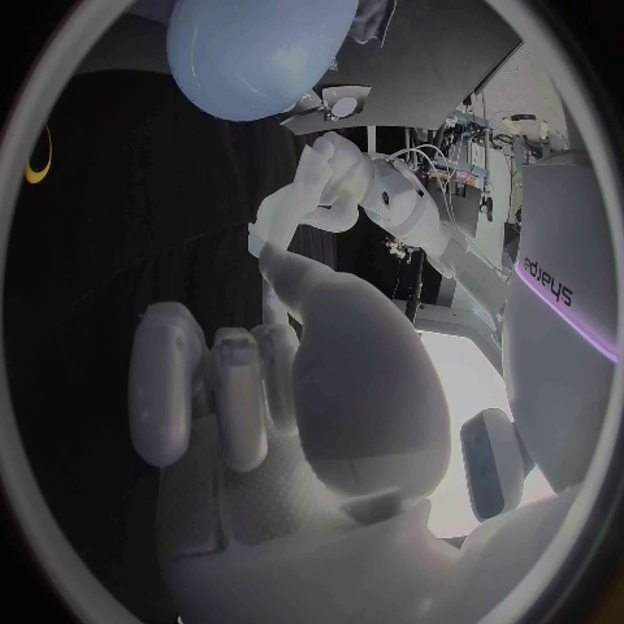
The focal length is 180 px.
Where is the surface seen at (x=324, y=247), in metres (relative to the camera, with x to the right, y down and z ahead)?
(0.222, -0.669, 2.199)

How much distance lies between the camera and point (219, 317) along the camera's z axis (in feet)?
2.559

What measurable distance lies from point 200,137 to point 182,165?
5.64 inches

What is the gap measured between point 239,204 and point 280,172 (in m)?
0.493

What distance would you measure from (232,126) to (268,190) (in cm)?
41.2

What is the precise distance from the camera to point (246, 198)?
0.837 meters

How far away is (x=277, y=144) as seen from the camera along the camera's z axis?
1.008 metres

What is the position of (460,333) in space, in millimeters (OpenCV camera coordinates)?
(2457, 275, 2159)

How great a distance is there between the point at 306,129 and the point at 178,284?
0.704 metres

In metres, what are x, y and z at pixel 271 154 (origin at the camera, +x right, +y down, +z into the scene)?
(-0.238, -0.833, 0.959)

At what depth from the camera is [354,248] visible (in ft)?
8.944

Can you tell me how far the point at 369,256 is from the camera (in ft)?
8.816

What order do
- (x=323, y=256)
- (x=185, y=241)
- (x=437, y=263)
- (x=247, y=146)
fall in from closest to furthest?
(x=437, y=263)
(x=185, y=241)
(x=247, y=146)
(x=323, y=256)

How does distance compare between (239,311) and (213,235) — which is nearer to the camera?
(213,235)

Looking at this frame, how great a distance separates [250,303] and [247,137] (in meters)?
0.770

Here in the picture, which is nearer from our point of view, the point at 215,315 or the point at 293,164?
the point at 215,315

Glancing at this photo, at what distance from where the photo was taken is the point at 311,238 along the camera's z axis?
176.4cm

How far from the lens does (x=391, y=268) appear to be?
2.621 metres

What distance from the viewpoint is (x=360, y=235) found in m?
2.613

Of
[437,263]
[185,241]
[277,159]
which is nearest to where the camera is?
[437,263]

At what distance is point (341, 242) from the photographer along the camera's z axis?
2.750m

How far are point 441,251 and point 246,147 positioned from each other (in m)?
0.974

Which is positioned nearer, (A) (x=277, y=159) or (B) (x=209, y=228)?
(B) (x=209, y=228)
